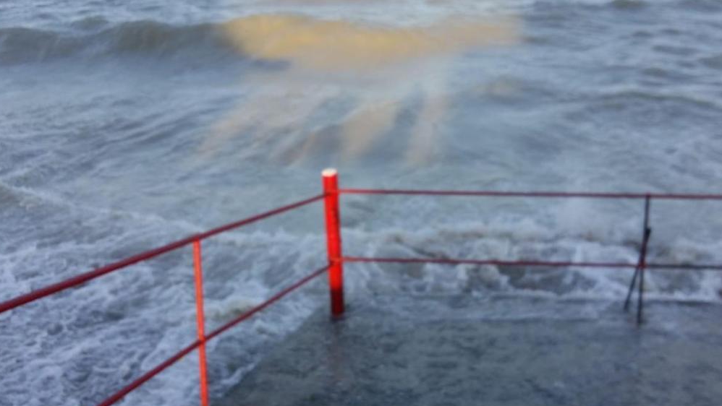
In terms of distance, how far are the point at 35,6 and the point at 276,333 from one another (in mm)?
21877

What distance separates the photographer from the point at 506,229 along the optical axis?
9837 millimetres

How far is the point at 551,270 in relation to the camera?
28.1 feet

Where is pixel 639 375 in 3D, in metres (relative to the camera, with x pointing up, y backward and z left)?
(-1.08, -5.83, -1.74)

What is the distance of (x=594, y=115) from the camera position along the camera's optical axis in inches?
567

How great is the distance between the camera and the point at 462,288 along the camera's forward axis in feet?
26.6

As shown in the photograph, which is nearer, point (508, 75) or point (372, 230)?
point (372, 230)

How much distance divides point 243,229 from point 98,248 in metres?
1.49

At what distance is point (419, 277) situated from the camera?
849 centimetres

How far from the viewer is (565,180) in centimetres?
1163

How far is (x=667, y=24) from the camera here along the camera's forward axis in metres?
20.8

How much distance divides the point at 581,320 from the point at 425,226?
3.44 m

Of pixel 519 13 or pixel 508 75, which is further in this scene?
pixel 519 13

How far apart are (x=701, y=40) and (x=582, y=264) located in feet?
47.1

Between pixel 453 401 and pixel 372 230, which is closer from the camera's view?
pixel 453 401

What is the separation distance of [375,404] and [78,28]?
18942mm

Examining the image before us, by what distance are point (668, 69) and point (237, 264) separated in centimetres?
1079

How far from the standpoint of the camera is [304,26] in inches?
839

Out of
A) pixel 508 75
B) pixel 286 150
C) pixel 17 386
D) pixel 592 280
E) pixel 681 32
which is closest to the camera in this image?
pixel 17 386

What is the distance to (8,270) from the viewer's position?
8.99 m

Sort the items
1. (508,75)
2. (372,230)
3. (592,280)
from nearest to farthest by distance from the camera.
(592,280) < (372,230) < (508,75)

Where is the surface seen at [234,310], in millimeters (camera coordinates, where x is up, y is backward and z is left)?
(-909, -7984, 1073)

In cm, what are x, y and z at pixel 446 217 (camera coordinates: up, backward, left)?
(-15, -1026, -94)
